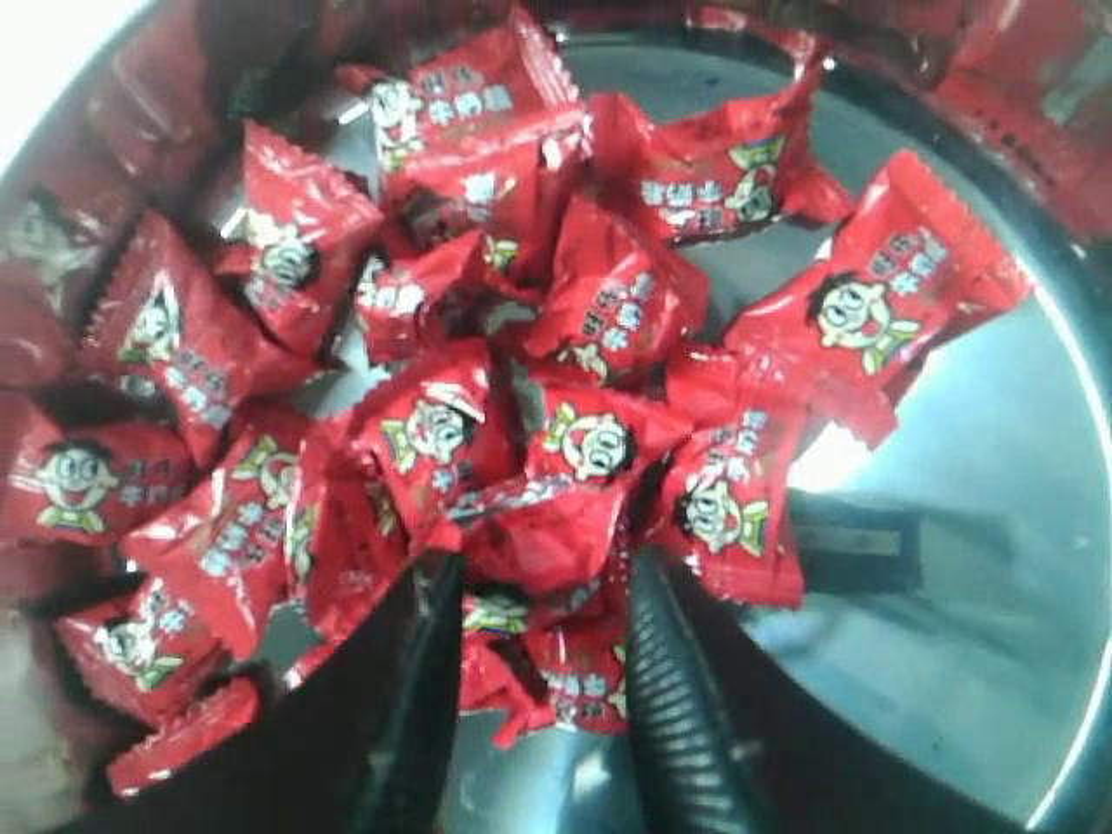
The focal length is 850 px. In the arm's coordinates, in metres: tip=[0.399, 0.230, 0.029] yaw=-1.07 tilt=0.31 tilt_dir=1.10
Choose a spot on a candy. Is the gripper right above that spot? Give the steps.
Candy: pixel (82, 485)
Where the gripper would land: (564, 576)
Gap right in the picture ≈ -0.084 m
Gap up in the picture ≈ 0.009 m
Picture right, in the arm's axes = (cos(yaw), sin(yaw)) = (cos(-1.07), sin(-1.07)) = (0.480, -0.877)
Picture up, in the arm's axes = (-sin(yaw), cos(yaw)) = (0.877, 0.480)
Move = gap right · picture right + gap up · picture up = -0.084 · (0.480, -0.877) + 0.009 · (0.877, 0.480) = (-0.032, 0.078) m
New position = tip + move = (0.399, 0.230) + (-0.032, 0.078) = (0.367, 0.308) m
Distance to move = √((-0.032)² + 0.078²) = 0.084 m
Lined up (within 0.02 m)? 0.084 ≥ 0.02, so no
